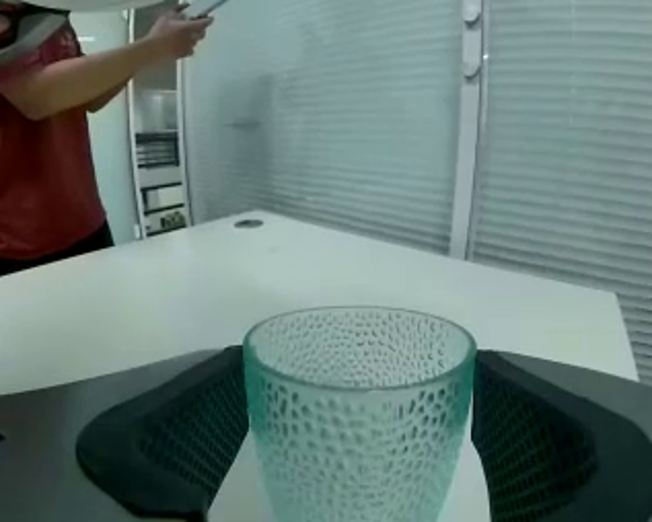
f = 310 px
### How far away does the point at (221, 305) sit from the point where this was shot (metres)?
Around 0.397 metres.

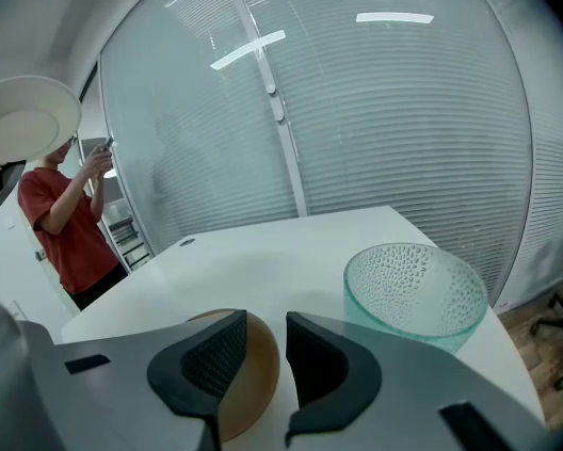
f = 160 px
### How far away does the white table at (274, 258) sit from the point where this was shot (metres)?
Around 0.304 metres.

